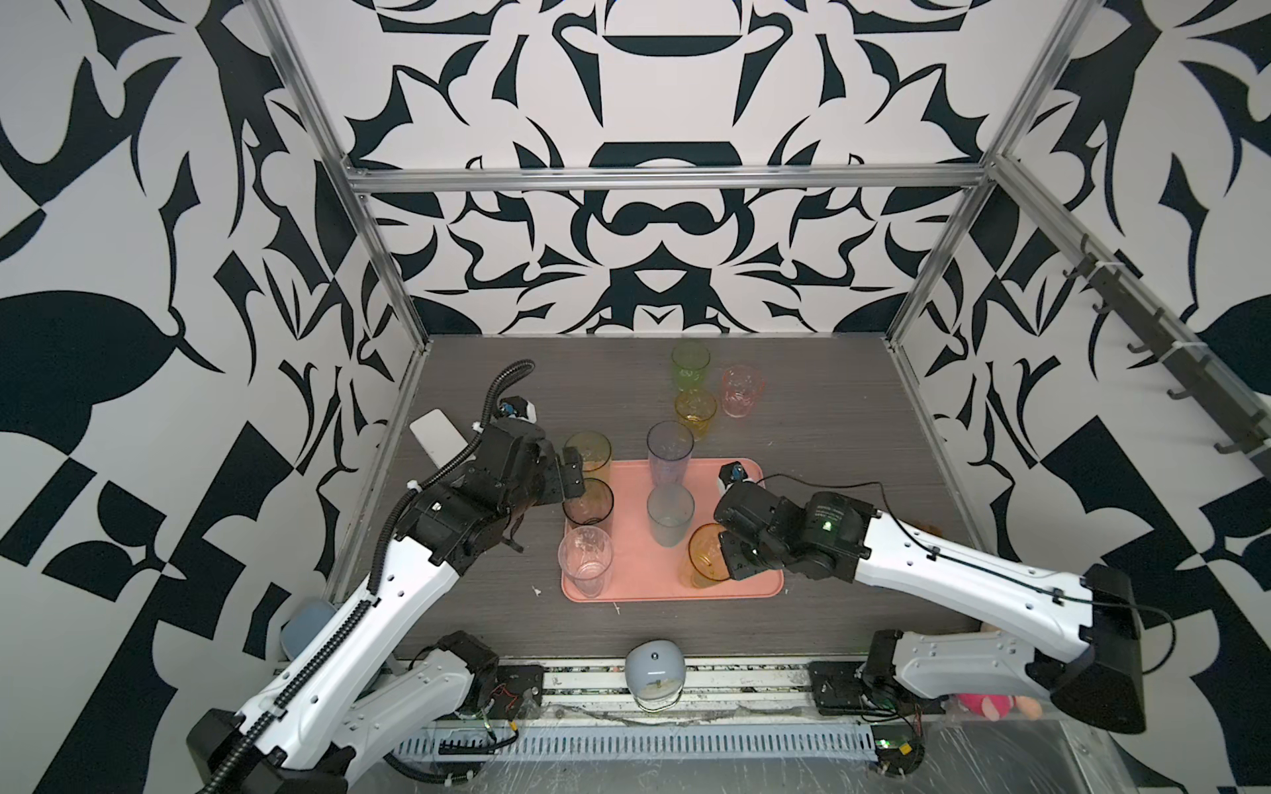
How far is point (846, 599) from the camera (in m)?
0.83
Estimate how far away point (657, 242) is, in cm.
110.0
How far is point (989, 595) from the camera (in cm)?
44.4
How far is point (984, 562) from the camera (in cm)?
46.4
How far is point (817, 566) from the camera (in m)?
0.51
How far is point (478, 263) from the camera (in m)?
1.12
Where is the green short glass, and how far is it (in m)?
(691, 358), 1.077 m
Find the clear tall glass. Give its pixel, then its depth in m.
(586, 552), 0.828 m
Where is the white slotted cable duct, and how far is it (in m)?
(696, 740), 0.717 m
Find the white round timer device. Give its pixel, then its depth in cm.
(656, 669), 69.8 cm
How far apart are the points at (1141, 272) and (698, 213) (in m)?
0.70
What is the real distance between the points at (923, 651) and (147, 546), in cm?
92.5
